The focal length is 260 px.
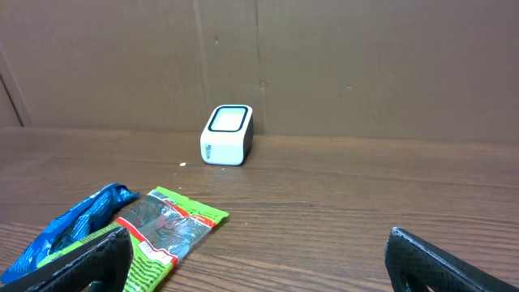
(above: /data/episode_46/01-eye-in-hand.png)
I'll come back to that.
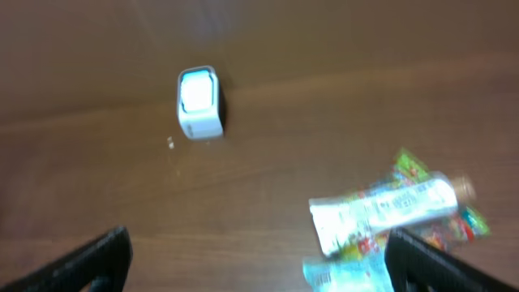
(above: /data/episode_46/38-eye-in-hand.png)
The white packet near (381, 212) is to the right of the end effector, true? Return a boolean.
true
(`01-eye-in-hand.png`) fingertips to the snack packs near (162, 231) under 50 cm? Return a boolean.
true
